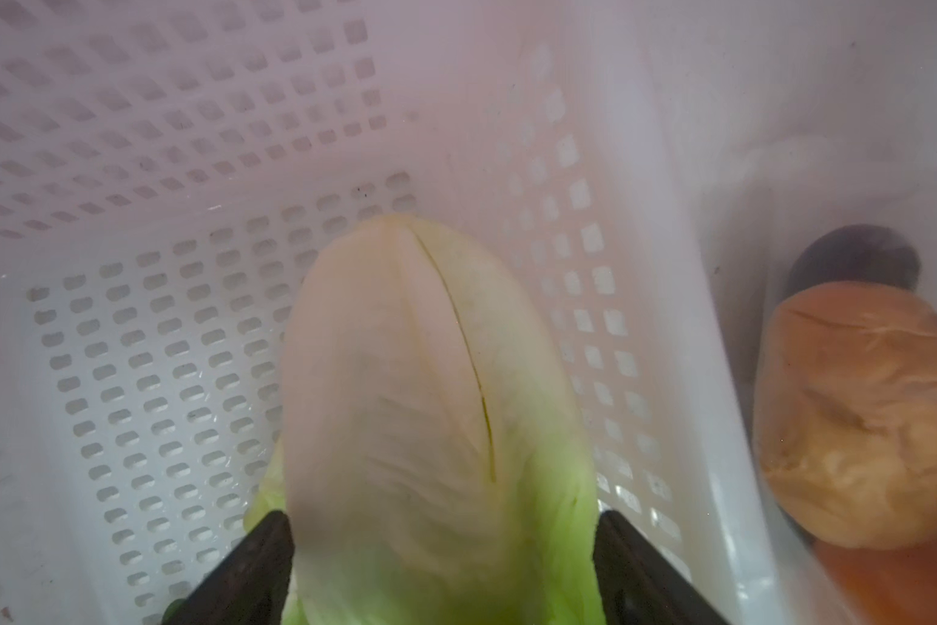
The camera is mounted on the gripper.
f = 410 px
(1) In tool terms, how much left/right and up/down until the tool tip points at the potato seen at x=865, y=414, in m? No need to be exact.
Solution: right by 0.14, up by 0.00
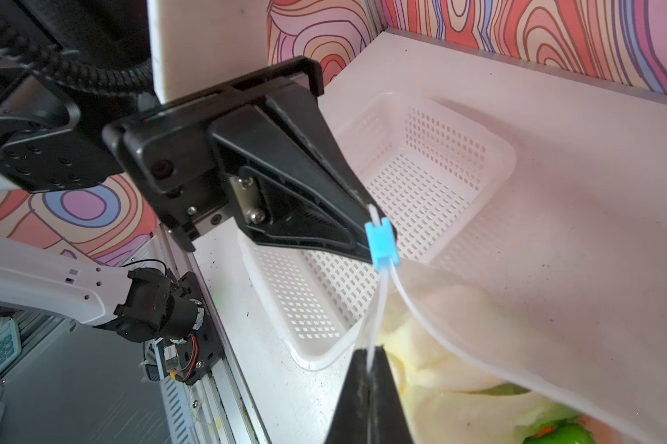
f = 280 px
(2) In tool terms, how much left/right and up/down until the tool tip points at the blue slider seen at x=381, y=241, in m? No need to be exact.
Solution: right by 0.01, up by 0.03
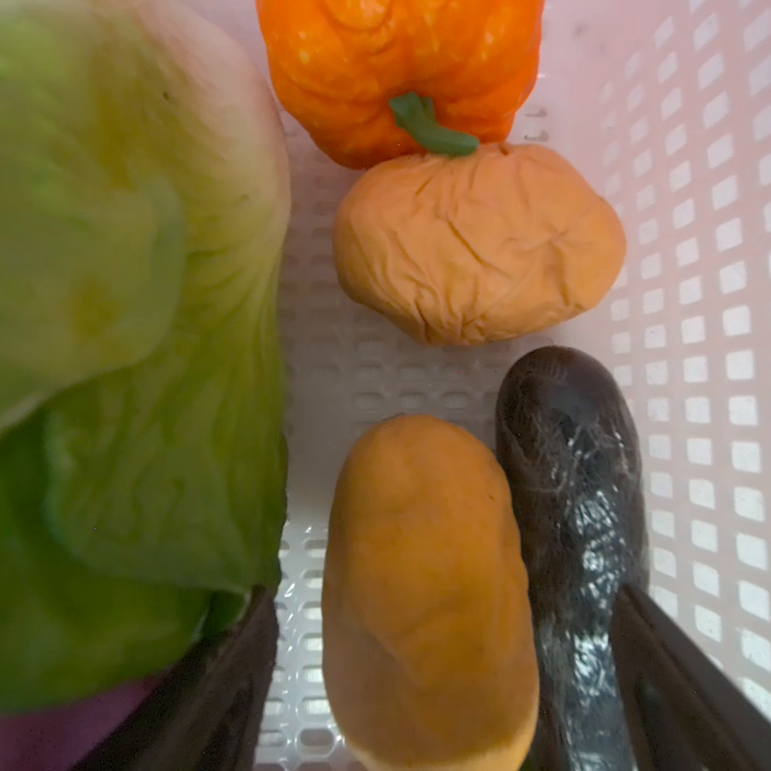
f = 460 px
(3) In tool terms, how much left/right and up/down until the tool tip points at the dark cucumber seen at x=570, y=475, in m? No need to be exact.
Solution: right by 0.04, up by 0.00
